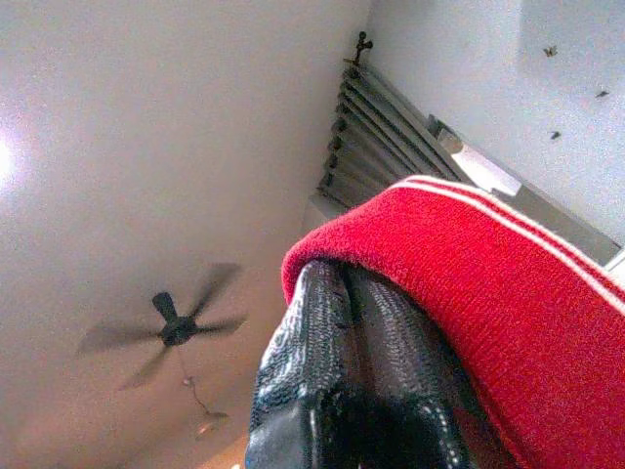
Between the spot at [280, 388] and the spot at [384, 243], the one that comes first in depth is the spot at [280, 388].
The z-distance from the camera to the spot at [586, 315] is 7.1 cm.
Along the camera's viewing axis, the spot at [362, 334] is 7.1 cm out.
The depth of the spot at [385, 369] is 6.4 cm.
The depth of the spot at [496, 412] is 6.3 cm.
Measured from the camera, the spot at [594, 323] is 7.0 cm away.
